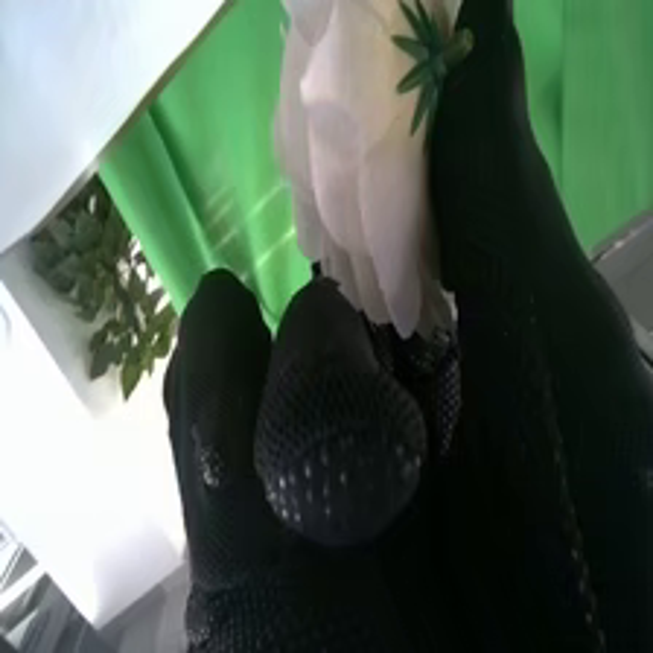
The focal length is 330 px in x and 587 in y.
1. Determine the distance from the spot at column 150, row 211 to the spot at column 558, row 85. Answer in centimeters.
~141.4 cm.
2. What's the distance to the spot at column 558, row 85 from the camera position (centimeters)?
~101.8 cm.
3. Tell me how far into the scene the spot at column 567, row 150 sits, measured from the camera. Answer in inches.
~42.1 in.
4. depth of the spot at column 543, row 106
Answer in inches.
~40.6 in.
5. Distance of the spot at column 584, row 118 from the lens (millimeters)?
~1027 mm.
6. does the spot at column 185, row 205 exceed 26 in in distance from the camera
Yes.
